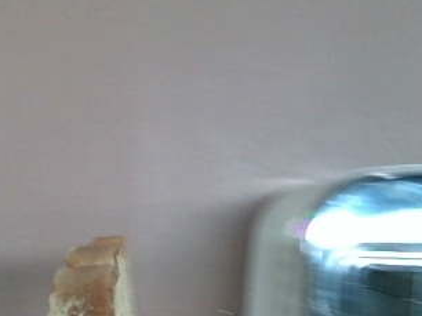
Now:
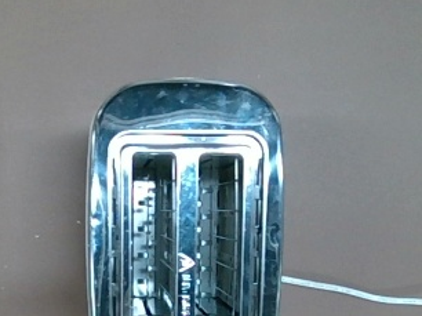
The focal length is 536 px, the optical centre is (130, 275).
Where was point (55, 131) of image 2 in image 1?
[204, 203]
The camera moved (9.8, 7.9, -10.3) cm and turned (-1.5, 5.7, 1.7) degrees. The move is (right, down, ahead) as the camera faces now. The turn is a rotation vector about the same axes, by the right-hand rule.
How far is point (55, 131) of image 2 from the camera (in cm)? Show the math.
Same point in image 1: (204, 203)
Lens distortion: small
With the camera's turn undone = (204, 203) rotated by (1.5, -5.7, -1.7) degrees = (148, 188)
Parallax in x = 148 − 55 = 93 px
Pixels from centre = 148 − 130 = 18 px
Depth = (focal length × move right − pixels from centre × move ahead) ÷ parallax = (536 × 9.8 − 18 × (-10.3)) ÷ 93 = (5252.8 − (-185.4)) ÷ 93 = 5438.2 ÷ 93 = 58.5 cm
